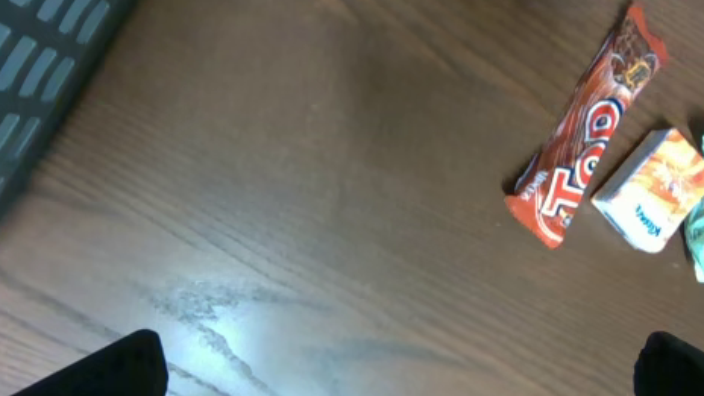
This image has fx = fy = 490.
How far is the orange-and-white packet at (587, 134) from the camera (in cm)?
35.7
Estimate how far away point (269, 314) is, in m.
0.323
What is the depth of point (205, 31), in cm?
31.8
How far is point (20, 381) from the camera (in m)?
0.301
